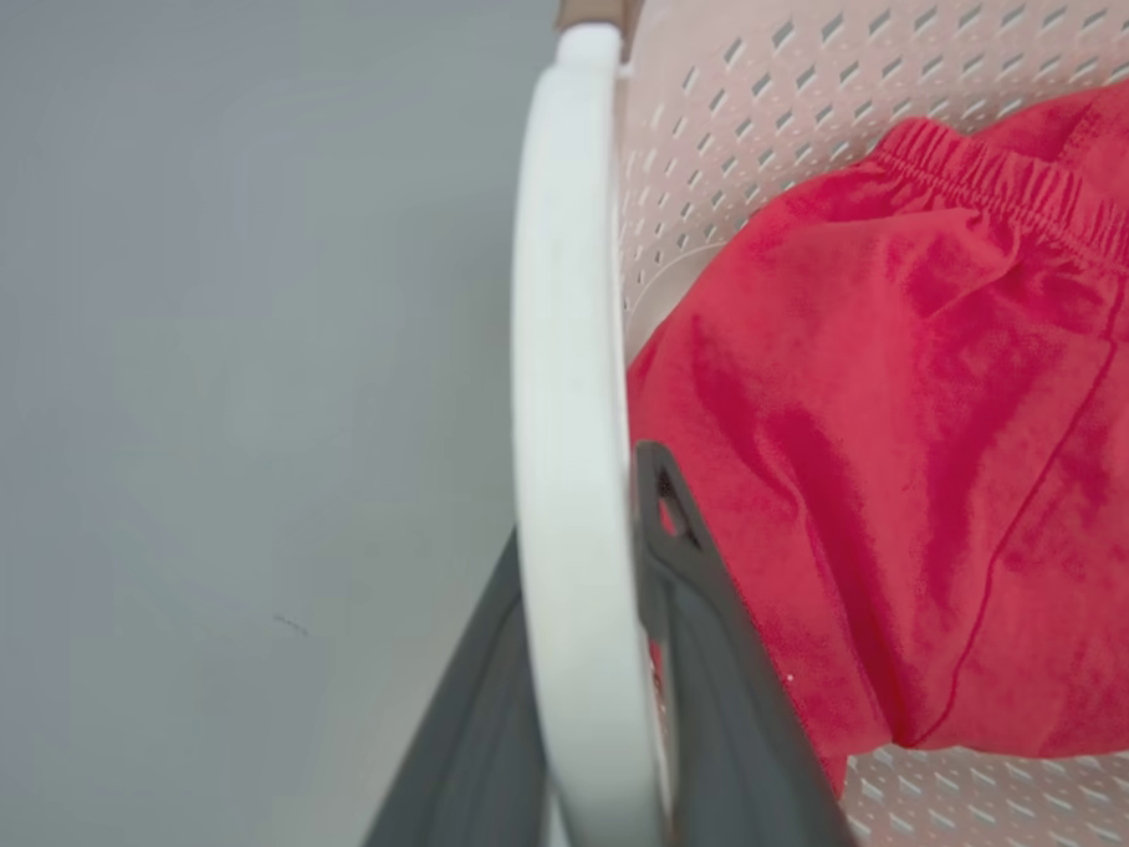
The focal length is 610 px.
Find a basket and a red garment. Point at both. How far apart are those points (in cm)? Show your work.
Basket: pixel (747, 95), depth ~ 13.9 cm
Red garment: pixel (1007, 381), depth ~ 14.6 cm
Gap in the image plane ~ 9.3 cm
Depth gap = 14.6 - 13.9 = 0.7 cm
Distance = sqrt(gap in the image plane**2 + depth gap**2) = sqrt(9.3**2 + 0.7**2) = 9.3 cm
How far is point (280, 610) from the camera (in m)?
0.196
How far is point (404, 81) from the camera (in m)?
0.219
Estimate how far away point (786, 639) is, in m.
0.158
